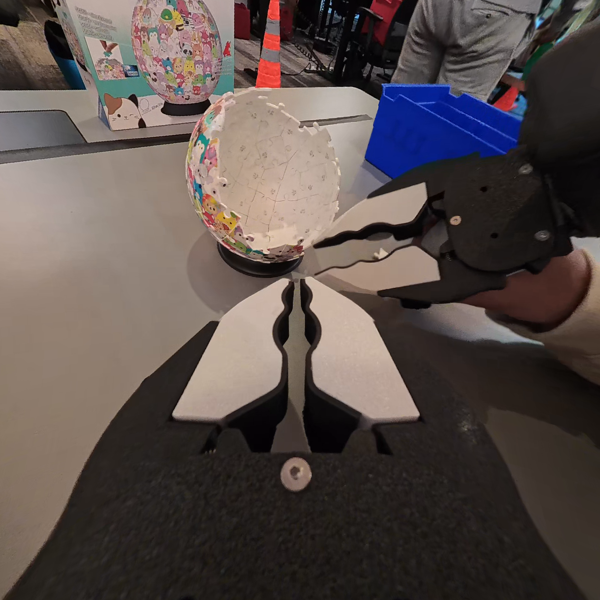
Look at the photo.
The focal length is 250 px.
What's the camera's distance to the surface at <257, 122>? about 20.2 cm
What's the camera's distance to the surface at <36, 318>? about 18.1 cm
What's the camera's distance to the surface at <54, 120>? about 32.3 cm
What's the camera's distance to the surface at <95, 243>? about 22.8 cm
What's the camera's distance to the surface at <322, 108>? about 55.1 cm
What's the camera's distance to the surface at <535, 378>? about 24.2 cm
